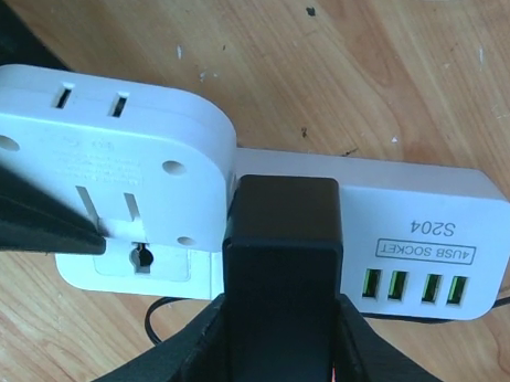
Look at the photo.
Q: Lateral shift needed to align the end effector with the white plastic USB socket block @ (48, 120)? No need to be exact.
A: 51mm left
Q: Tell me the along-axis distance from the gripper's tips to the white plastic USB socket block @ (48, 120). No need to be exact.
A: 7mm
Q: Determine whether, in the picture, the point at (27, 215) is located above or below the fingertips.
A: above
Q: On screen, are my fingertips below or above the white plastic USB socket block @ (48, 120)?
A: below
